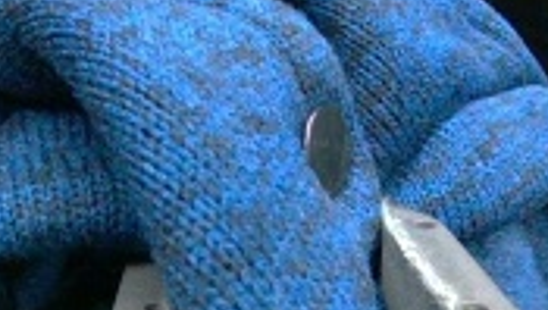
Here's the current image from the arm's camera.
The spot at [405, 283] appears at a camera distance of three inches.
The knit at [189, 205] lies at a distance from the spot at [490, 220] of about two inches.
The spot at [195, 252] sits three inches from the camera.
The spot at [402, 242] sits four inches from the camera.
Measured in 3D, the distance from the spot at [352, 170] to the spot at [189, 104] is one inch.
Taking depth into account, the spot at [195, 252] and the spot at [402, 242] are one inch apart.
